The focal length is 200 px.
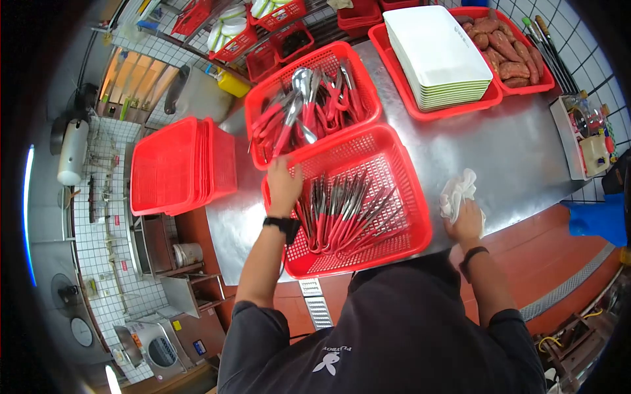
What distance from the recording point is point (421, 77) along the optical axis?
15.44 inches

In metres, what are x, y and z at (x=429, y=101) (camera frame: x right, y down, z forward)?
(0.243, -0.258, 0.424)

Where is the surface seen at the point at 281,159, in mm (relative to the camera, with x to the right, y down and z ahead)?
(-130, -110, 491)

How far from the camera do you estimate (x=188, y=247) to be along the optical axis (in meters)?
2.08

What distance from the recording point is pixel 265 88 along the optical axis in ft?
2.08

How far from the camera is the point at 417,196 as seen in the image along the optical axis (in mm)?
457

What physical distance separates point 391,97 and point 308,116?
279mm

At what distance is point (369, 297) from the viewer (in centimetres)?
41.0

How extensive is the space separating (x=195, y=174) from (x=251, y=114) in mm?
295

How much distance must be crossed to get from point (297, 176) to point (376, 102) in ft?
0.95

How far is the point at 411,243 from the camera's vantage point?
19.24 inches

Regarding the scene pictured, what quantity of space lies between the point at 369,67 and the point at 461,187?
523 mm

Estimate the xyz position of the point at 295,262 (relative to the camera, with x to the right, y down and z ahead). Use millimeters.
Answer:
(-119, 187, 614)

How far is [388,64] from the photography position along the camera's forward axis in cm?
47.9

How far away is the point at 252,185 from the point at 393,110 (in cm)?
61.1

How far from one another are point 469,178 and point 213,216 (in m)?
1.08

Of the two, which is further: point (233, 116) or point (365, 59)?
point (233, 116)

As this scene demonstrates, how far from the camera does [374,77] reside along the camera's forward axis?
0.60 m

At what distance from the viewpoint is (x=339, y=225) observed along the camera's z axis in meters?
0.59
